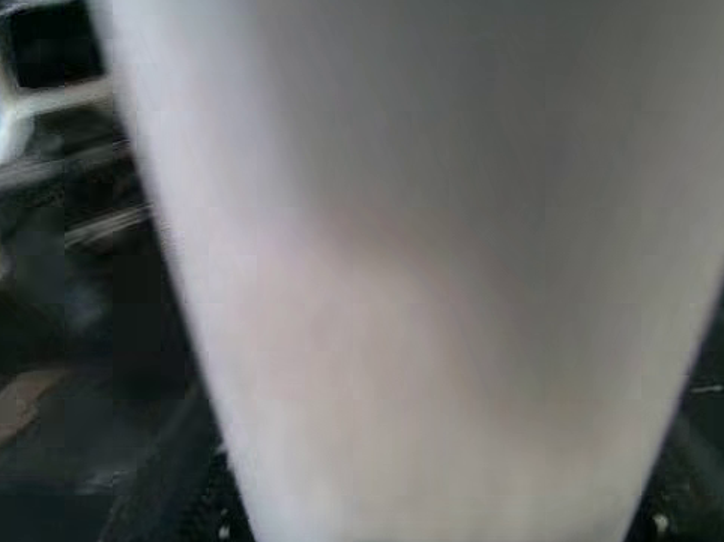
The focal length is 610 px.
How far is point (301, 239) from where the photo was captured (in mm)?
48

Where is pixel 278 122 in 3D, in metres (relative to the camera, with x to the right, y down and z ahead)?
(-0.006, -0.011, 0.043)

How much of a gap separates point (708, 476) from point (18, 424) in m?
0.25

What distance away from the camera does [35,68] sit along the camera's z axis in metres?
0.21

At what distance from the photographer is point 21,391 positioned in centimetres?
24.9

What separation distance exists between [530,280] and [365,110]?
0.02 metres

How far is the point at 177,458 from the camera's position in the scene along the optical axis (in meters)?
0.06

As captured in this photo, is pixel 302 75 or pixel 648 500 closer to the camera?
pixel 302 75

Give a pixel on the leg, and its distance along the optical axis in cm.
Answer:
[443, 263], 4.6 cm

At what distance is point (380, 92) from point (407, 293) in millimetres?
16

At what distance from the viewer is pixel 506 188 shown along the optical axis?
4.3 cm

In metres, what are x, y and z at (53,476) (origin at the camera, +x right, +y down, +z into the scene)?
(-0.113, 0.075, 0.220)

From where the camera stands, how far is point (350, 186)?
0.04 metres

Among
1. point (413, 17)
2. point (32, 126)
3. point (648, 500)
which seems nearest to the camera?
point (413, 17)

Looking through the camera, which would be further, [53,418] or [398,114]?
[53,418]

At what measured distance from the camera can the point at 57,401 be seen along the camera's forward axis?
0.24 metres

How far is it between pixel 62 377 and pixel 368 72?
9.99 inches

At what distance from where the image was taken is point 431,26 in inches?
1.49
